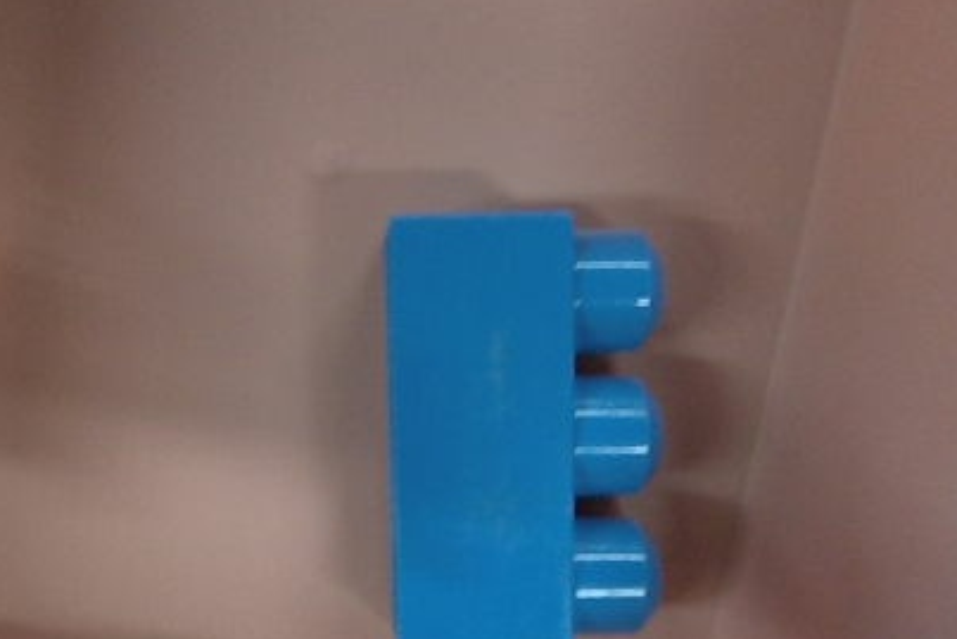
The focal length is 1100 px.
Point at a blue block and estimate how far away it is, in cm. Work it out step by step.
Position in the image: (502, 440)
Endpoints: (393, 434), (658, 434)
Span in the image = 658 - 393 = 265 px
True span: about 5.9 cm
Depth = focal length * true span / span in the image = 1100 * 5.9 / 265 = 24.5 cm
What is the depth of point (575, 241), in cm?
24.2
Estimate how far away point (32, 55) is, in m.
0.278
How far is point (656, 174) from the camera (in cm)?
26.8
